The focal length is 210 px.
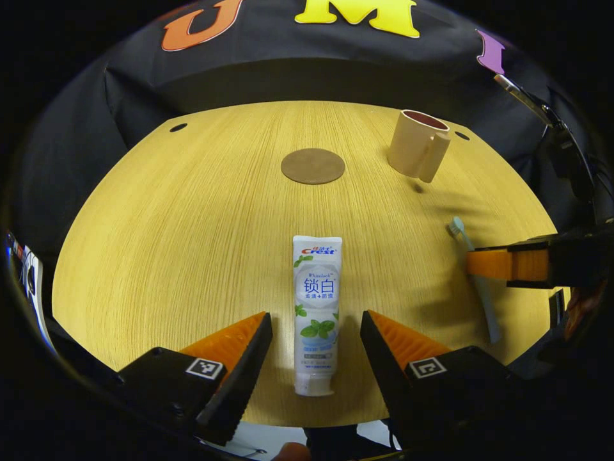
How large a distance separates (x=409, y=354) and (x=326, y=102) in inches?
22.64

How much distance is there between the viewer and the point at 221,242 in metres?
0.18

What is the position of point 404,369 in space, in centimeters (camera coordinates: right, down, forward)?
(4.2, 7.0, 6.2)

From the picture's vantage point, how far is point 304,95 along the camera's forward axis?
42.8 centimetres

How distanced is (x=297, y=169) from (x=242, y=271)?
15.2 cm

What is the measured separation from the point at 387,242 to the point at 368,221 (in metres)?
0.03

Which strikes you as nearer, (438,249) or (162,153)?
(438,249)

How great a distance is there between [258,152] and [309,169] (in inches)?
3.48

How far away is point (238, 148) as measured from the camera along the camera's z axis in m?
0.27

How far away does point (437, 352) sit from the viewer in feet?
0.23

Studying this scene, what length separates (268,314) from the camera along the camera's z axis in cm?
13.1

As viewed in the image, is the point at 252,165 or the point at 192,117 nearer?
the point at 252,165

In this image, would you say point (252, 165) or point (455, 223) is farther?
point (252, 165)

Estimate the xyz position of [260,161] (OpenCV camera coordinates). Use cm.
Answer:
(-6.3, -10.6, 25.3)

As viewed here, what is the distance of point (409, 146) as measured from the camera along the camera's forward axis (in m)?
0.21

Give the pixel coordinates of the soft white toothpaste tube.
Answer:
(316, 308)

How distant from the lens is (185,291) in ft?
0.49

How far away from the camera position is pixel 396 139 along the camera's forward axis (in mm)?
225
